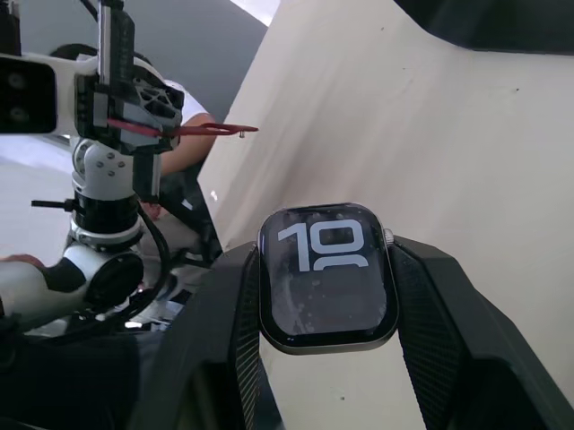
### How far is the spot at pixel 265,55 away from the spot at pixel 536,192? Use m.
Around 0.561 meters

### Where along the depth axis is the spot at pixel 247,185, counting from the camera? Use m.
Around 0.461 meters

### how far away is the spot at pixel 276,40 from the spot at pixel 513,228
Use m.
Around 0.542 meters

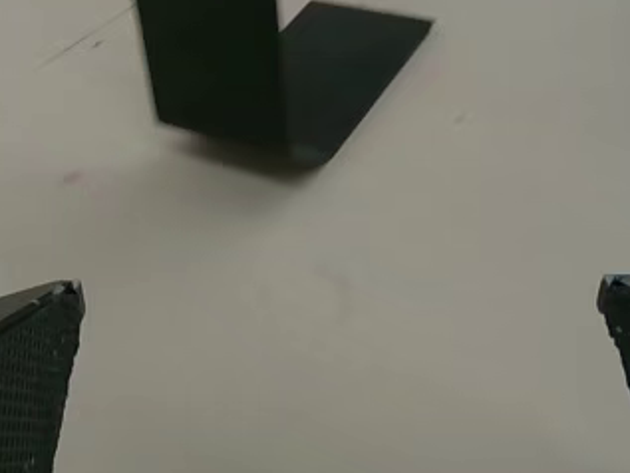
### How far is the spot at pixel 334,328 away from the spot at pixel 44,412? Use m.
Around 0.131 meters

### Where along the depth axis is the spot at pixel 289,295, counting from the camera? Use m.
Around 0.225 meters

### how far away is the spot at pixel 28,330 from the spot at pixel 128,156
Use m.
Around 0.202 meters

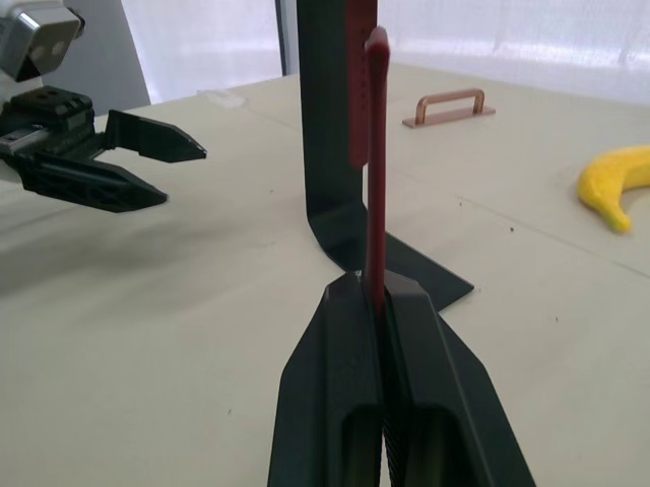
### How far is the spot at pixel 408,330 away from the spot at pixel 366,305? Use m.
Around 0.009 meters

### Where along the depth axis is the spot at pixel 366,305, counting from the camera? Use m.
Around 0.074 meters

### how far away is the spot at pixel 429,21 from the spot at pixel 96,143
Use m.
Around 0.848 meters

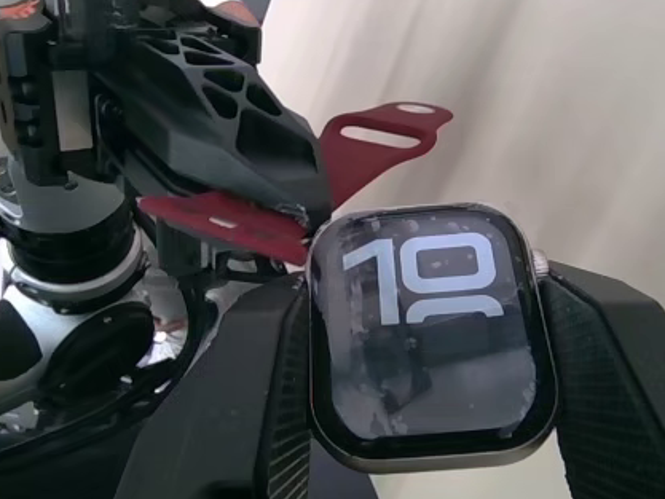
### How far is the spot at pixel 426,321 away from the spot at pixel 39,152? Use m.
Around 0.103 meters

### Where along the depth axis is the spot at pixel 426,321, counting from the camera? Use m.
Around 0.090 meters

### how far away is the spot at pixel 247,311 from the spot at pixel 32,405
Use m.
Around 0.284 meters

